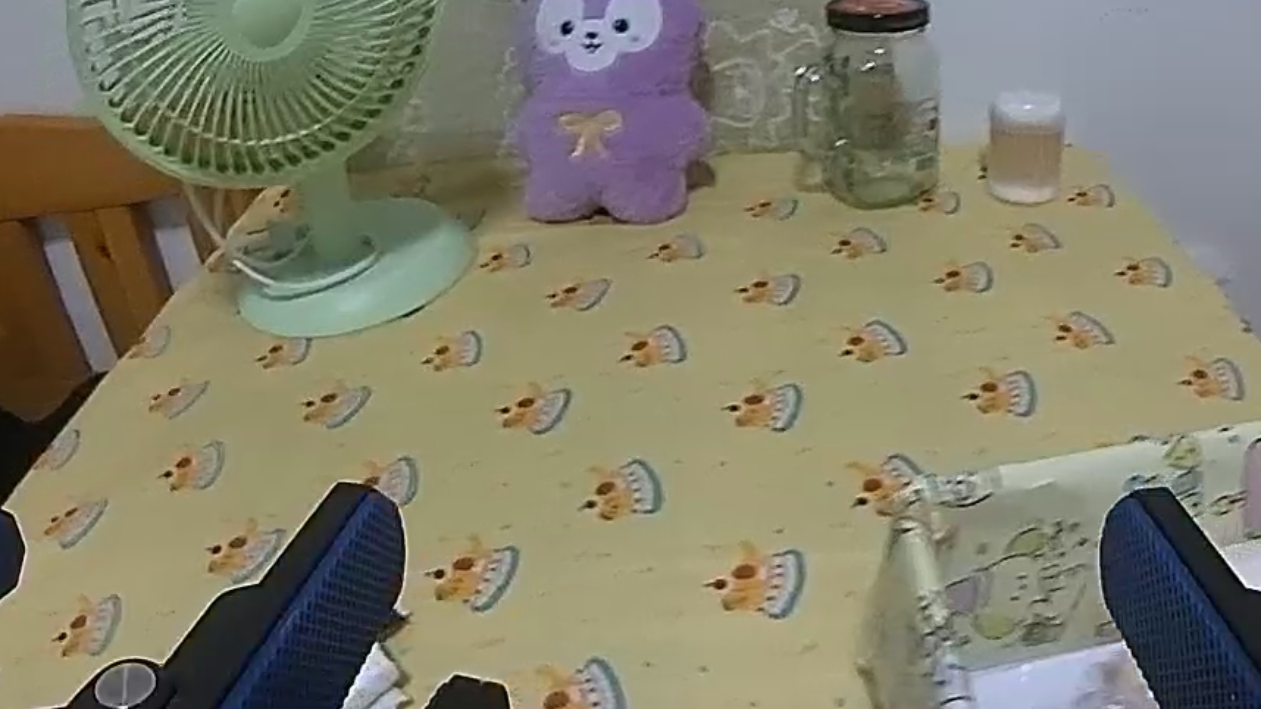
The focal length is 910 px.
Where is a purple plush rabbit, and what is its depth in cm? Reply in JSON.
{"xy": [604, 75], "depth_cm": 61.0}
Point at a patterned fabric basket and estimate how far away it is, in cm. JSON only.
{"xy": [1053, 484], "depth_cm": 24.3}
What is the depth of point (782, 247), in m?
0.60
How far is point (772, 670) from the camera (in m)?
0.30
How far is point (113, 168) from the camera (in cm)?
68.7
